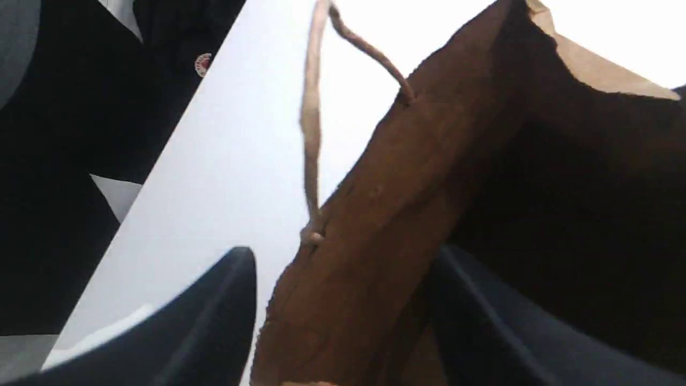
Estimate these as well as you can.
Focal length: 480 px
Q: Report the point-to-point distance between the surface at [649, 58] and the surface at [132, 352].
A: 49.5 centimeters
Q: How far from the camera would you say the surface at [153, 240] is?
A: 50.8 centimeters
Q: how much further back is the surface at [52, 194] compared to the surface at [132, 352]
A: 43.7 centimeters
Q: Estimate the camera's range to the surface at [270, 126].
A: 52.2 centimeters
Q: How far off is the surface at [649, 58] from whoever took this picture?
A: 43.6 centimeters
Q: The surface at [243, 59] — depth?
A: 56.7 centimeters
